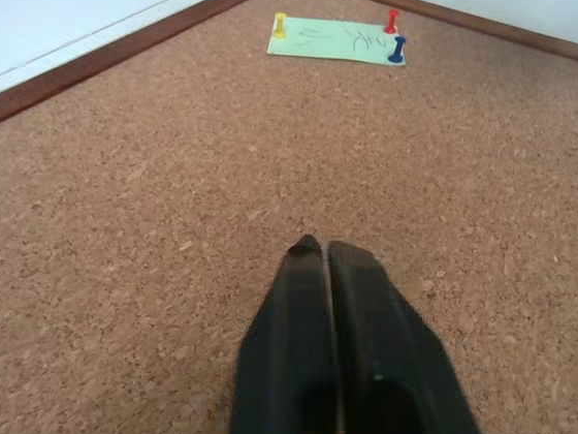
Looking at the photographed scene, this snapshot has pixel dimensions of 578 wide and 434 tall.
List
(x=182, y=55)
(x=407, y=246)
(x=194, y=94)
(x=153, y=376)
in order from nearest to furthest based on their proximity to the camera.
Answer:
(x=153, y=376), (x=407, y=246), (x=194, y=94), (x=182, y=55)

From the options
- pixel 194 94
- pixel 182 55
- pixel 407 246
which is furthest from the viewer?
pixel 182 55

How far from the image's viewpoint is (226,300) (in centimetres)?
12.1

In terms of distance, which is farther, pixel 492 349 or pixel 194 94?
pixel 194 94

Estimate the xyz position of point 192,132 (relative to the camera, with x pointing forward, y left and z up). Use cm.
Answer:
(17.2, 4.0, 3.5)

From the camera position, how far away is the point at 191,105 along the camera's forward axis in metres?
0.185

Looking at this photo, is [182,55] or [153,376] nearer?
[153,376]

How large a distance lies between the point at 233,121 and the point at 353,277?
4.68 inches

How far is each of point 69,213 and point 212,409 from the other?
84 mm

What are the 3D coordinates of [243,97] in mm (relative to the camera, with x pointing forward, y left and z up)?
(191, 21, 55)

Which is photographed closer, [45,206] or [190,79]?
[45,206]

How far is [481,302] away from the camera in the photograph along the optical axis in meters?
0.124

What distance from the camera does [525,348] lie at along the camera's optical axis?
11.4 cm

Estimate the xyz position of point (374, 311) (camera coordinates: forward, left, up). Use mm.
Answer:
(70, -14, -16)

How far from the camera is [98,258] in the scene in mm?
128

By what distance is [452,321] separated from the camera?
4.69 inches

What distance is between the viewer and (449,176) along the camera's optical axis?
16.1 cm

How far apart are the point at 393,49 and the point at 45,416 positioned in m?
0.228

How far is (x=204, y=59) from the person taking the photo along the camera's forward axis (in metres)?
0.214

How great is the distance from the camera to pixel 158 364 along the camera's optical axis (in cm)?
10.7

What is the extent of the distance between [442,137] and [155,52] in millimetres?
152

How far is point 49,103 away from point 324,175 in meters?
0.128

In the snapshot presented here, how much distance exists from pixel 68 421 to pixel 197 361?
0.032 meters
